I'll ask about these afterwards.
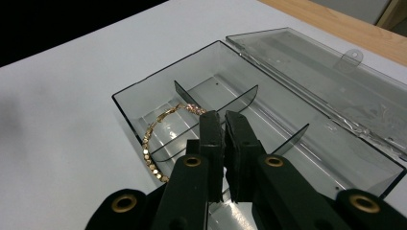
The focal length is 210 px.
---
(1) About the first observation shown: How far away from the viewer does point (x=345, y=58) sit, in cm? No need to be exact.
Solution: 24 centimeters
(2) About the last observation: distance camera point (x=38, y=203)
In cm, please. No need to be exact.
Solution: 17 centimeters
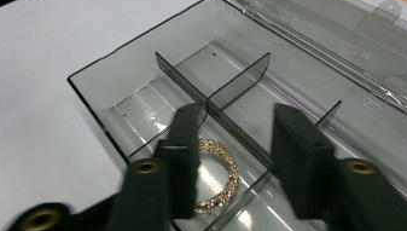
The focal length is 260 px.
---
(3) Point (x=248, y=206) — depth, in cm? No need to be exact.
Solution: 15 centimeters
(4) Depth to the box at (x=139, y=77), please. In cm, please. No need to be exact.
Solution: 20 centimeters
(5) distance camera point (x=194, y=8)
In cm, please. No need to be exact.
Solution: 19 centimeters
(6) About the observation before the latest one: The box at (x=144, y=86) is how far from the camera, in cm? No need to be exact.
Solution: 19 centimeters
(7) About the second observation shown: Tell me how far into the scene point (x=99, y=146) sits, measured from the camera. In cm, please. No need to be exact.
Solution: 19 centimeters
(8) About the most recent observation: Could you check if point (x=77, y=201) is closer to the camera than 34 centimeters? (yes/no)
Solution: yes
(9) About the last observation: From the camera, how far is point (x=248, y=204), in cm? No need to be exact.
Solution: 15 centimeters
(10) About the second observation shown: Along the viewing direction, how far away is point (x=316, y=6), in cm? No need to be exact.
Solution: 24 centimeters
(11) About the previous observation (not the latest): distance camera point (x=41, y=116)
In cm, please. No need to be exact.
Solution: 23 centimeters
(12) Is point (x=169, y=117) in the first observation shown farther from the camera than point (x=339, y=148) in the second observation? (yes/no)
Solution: yes
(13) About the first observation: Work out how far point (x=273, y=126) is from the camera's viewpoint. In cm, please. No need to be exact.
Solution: 20 centimeters
